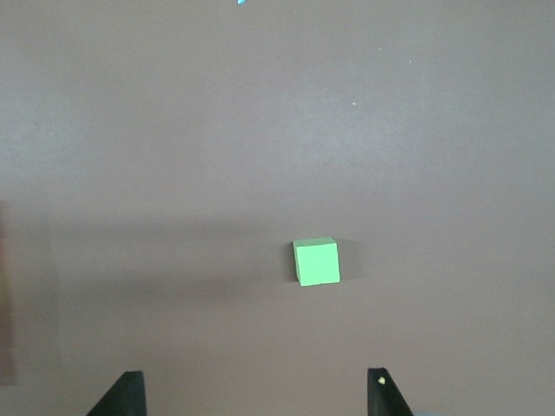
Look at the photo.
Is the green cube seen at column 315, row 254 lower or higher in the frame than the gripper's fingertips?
Higher.
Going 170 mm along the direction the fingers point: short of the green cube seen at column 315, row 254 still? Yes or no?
Yes.
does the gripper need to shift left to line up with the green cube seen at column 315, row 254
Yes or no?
No.
